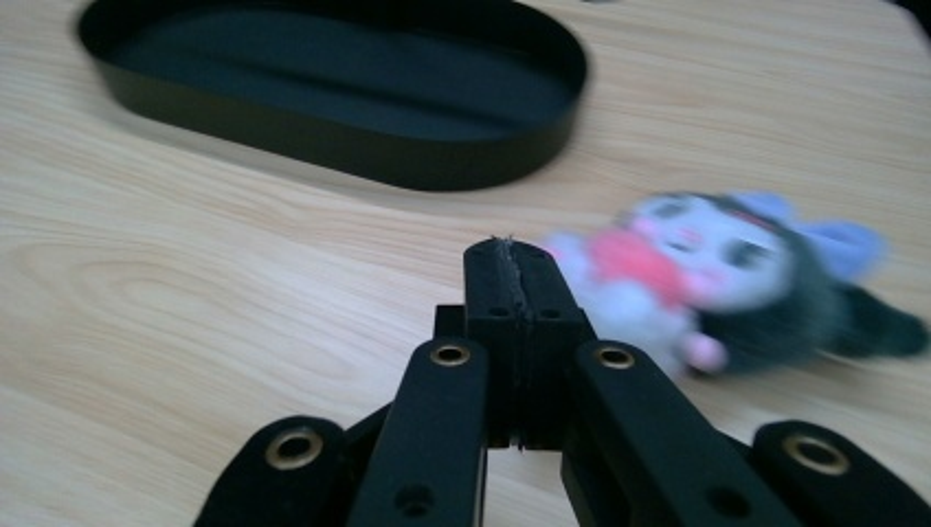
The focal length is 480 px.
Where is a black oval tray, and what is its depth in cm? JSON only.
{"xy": [440, 167], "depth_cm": 21.5}
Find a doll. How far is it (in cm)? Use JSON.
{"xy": [727, 273], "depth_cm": 14.4}
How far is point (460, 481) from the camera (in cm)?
4.9
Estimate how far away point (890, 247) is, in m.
0.215
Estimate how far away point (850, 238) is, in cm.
14.9
